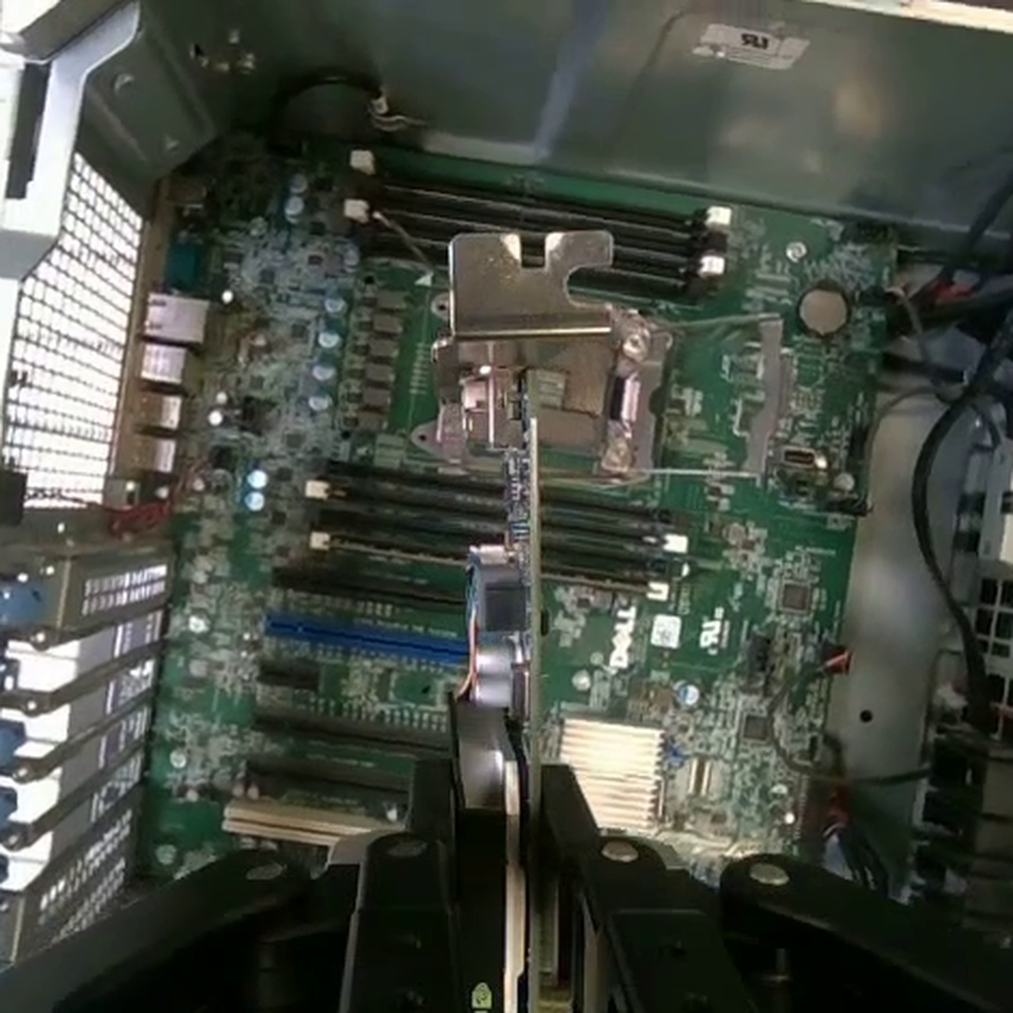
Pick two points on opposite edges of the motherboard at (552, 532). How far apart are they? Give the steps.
True size ≈ 28.6 cm
Edge pixels: (175, 505), (850, 554)
Size in the image = √((850 - 175)² + (554 - 505)²) = 677 px
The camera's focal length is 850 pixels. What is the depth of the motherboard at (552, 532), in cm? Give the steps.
Depth = focal length × true size / size in the image = 850 × 28.6 / 677 = 35.9 cm
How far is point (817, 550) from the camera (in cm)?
35.8
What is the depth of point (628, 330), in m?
0.354
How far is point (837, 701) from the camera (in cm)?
37.1
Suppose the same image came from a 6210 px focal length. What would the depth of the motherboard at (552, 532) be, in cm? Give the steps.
Depth = focal length × true size / size in the image = 6210 × 28.6 / 677 = 262.3 cm
